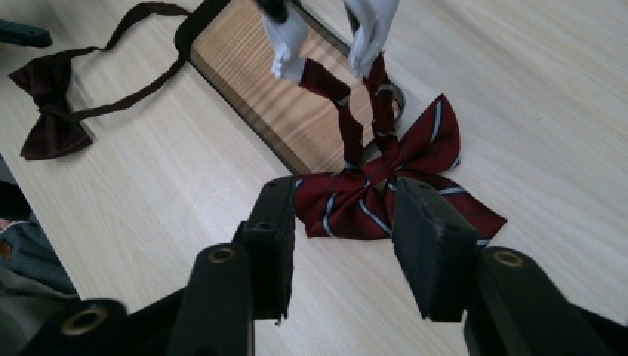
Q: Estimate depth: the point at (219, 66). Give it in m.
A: 0.294 m
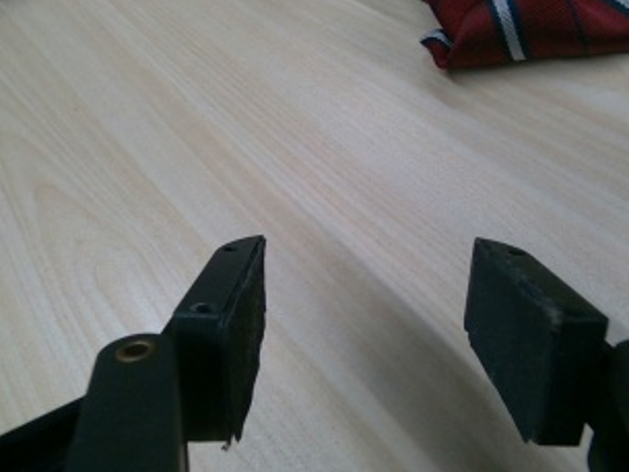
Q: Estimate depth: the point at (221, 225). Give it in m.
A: 0.160 m
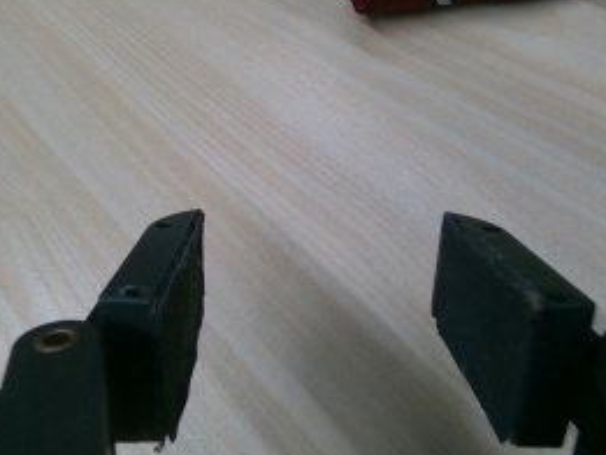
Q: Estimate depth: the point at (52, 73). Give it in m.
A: 0.182 m
